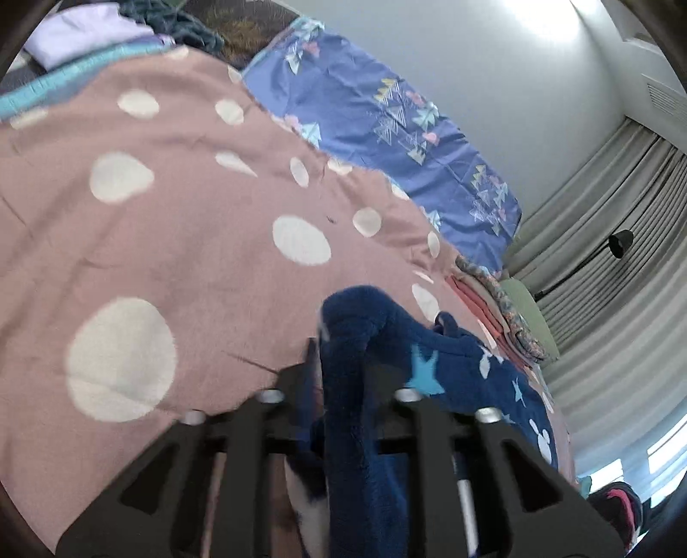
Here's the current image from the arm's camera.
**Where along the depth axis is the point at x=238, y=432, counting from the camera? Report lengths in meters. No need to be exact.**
0.06 m

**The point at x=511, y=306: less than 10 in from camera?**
No

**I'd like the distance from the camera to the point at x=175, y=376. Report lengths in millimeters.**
104 mm

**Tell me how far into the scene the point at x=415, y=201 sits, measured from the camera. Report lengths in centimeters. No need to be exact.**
98 cm

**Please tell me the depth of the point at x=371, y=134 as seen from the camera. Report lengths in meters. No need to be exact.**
0.84 m

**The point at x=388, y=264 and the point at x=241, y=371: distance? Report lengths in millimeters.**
253 mm

